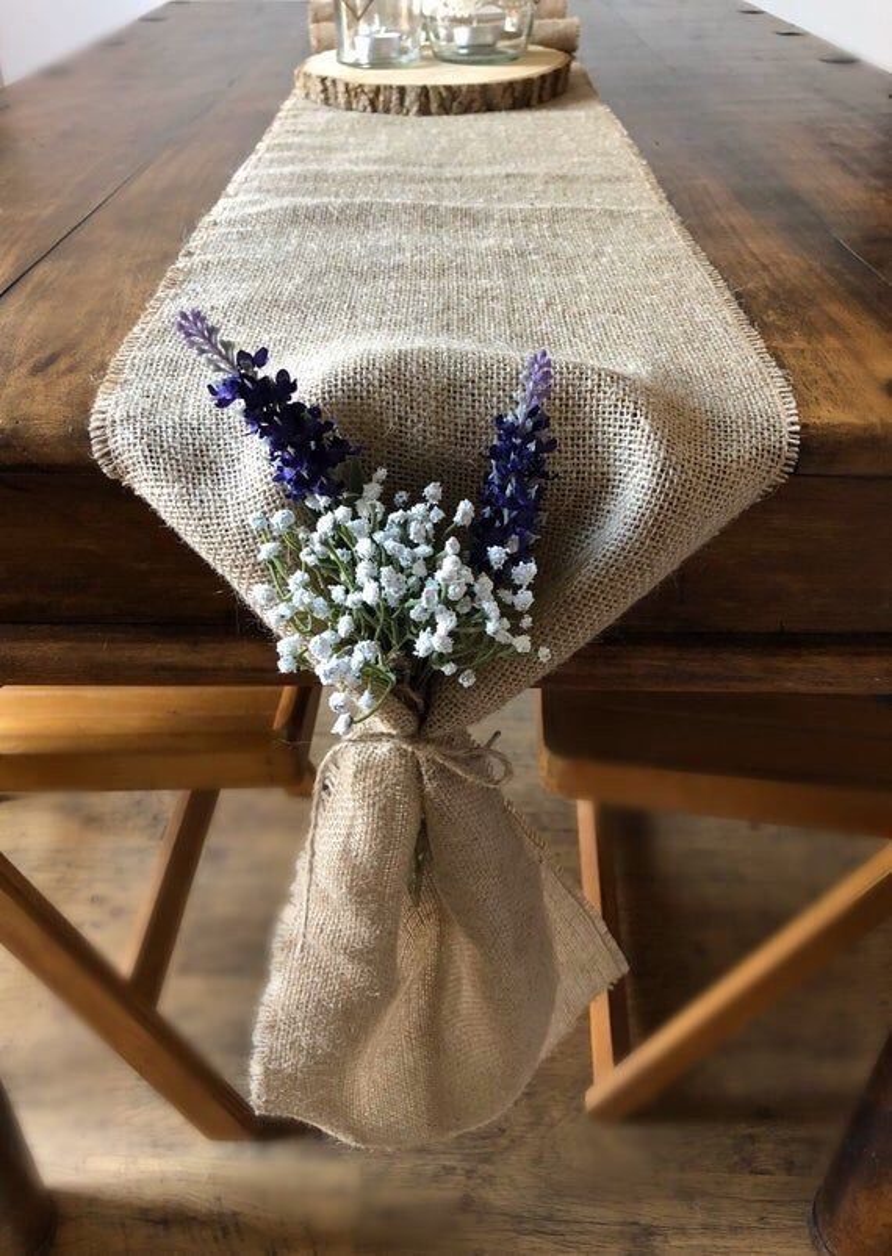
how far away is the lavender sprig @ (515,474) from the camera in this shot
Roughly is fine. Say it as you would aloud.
seventy-one centimetres
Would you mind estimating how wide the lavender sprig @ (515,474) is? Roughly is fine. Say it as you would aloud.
three centimetres
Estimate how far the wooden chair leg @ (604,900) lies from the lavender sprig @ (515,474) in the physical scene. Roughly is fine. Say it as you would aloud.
seventy-four centimetres
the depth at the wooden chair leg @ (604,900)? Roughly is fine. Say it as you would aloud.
one hundred thirty-eight centimetres
